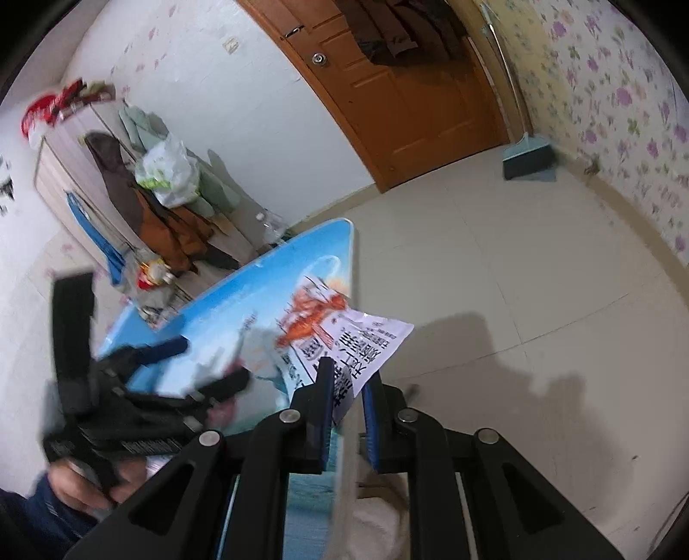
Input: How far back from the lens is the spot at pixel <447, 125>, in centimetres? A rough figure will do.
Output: 115 cm
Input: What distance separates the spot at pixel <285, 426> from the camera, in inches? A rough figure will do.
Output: 3 in
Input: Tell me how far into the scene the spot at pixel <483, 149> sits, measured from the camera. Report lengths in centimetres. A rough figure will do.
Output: 123 cm
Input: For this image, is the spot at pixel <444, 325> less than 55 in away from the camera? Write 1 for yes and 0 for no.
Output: 1
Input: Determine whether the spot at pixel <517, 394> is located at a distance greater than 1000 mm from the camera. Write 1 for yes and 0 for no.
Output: 0
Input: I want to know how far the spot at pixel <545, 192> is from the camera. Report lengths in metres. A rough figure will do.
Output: 0.81 m
